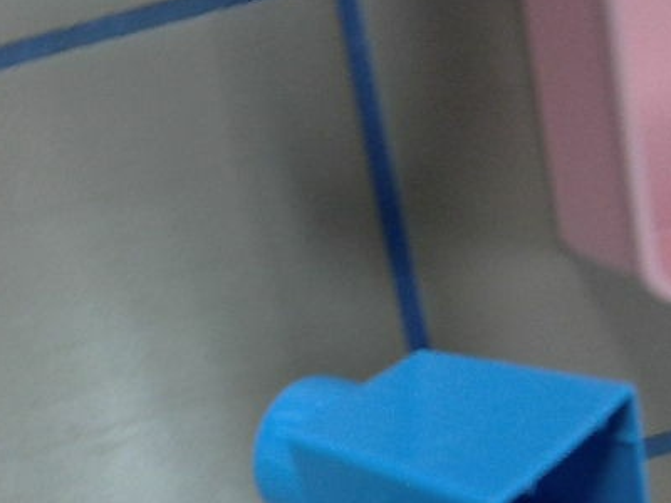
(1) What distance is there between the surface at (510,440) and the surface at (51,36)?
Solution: 295 mm
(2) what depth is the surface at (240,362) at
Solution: 349 mm
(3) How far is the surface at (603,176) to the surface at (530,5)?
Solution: 87 mm
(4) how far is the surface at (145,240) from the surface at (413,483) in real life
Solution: 262 mm
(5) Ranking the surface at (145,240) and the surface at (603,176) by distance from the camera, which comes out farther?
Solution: the surface at (145,240)
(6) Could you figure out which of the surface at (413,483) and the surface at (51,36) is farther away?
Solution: the surface at (51,36)
